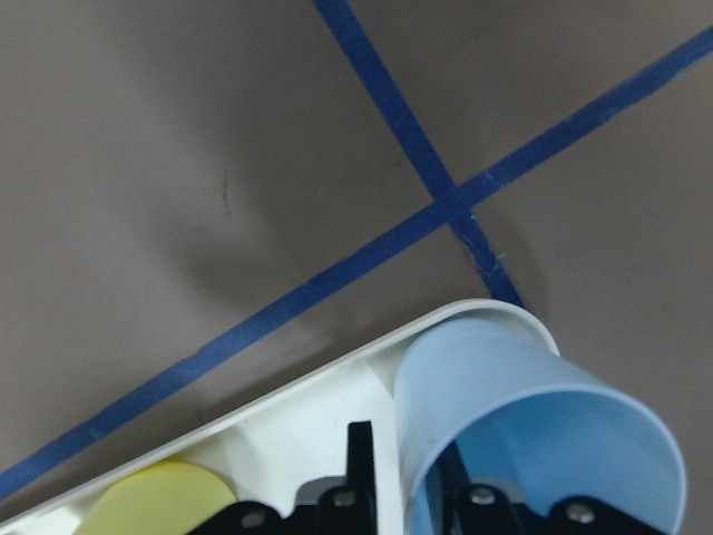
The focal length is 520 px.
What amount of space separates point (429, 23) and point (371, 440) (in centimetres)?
14.2

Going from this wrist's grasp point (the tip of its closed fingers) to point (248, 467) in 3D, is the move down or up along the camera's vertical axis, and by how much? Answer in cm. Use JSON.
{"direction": "down", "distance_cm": 2.4}

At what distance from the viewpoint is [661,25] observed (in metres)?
0.192

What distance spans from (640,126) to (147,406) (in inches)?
8.77

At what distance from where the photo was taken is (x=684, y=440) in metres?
0.237

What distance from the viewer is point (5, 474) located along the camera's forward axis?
0.207 m

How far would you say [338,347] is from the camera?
20.9 cm

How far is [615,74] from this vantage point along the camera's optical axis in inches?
7.65

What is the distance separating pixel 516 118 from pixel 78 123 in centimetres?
15.8

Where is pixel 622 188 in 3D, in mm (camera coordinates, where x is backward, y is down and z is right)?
(-205, -32, 104)

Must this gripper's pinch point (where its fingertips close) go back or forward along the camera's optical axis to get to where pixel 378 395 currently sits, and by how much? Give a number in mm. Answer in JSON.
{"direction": "forward", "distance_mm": 51}

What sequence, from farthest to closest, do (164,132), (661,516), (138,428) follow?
1. (138,428)
2. (164,132)
3. (661,516)

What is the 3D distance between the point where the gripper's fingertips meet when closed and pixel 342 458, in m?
0.064

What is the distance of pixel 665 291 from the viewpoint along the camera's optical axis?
218 millimetres

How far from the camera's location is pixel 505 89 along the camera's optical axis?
19.2 cm

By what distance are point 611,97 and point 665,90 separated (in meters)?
0.022

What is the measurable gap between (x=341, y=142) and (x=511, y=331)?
97mm

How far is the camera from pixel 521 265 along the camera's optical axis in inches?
8.22

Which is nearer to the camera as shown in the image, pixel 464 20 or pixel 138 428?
pixel 464 20

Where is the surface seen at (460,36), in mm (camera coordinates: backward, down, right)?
(-186, -84, 36)

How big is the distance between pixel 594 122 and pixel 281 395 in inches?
6.32

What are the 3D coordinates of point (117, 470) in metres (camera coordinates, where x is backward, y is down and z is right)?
(-0.202, 0.079, -0.095)

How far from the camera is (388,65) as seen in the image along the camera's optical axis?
185 millimetres

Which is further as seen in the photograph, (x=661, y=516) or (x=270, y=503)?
(x=270, y=503)

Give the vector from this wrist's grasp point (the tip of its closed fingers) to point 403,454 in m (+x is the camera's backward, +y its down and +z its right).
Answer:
(0.011, -0.004, 0.000)

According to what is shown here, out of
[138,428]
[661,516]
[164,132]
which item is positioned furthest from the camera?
[138,428]

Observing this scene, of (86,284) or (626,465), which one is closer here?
(626,465)
